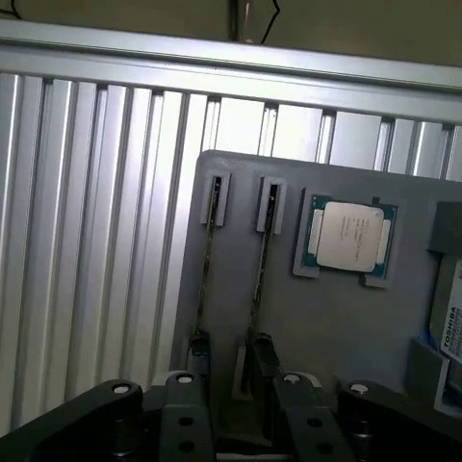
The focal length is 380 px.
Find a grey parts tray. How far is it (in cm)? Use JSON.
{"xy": [337, 324], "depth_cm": 25.5}
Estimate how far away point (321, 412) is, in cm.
8.7
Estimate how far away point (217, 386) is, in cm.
26.4
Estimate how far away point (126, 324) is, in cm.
27.9
